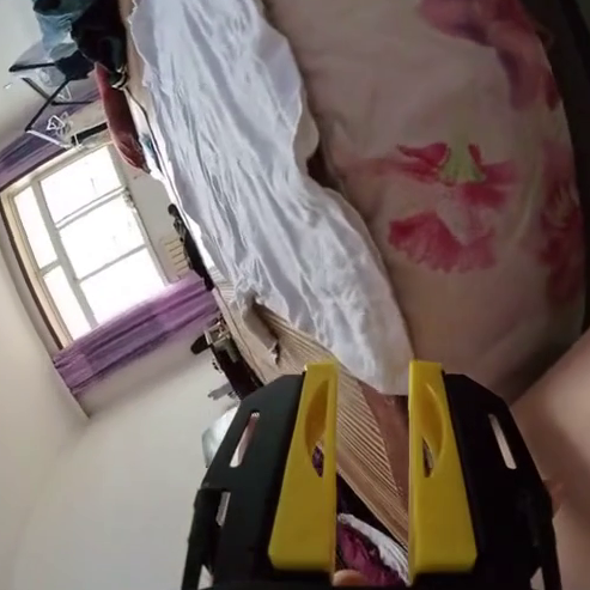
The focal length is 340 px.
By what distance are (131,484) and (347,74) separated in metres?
3.39

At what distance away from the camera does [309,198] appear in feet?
0.73

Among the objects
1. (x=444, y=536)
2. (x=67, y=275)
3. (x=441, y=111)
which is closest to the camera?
(x=444, y=536)

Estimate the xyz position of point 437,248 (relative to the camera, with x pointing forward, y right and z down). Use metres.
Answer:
(0.195, 0.085, -0.031)

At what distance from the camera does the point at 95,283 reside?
4856 mm

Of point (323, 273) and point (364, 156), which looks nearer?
point (364, 156)

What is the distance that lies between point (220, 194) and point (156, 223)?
16.143 feet

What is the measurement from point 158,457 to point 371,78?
3.37 m

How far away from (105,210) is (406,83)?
563.2cm

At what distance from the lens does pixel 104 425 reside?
13.743 feet

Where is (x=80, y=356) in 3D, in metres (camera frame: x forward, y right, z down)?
(4.610, -3.255, 0.746)

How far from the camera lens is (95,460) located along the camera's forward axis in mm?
3332

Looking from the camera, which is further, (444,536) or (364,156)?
(364,156)

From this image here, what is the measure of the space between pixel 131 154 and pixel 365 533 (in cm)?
228.8

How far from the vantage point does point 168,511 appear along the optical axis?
6.832ft

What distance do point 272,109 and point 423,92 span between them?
9.6cm

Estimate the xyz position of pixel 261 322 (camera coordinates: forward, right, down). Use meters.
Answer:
(0.727, -0.072, 0.056)

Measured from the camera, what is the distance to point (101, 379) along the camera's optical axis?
473.7 cm

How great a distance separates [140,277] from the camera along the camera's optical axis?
501.5 cm

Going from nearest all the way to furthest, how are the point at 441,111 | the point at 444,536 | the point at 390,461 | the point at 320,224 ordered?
the point at 444,536
the point at 441,111
the point at 320,224
the point at 390,461

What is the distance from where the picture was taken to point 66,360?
454.9 cm

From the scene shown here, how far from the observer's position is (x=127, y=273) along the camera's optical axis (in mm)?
4964

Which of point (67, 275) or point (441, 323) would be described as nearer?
point (441, 323)
